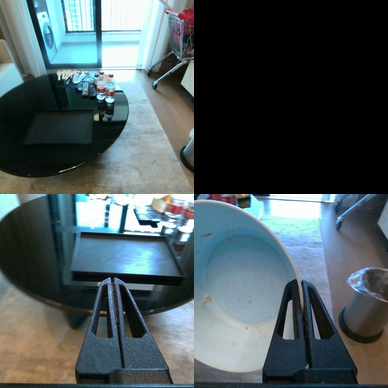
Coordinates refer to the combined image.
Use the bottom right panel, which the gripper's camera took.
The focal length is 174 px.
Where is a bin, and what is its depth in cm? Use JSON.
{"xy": [371, 312], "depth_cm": 73.3}
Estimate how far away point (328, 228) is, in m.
1.639
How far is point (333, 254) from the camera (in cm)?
137.6
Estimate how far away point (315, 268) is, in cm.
124.7
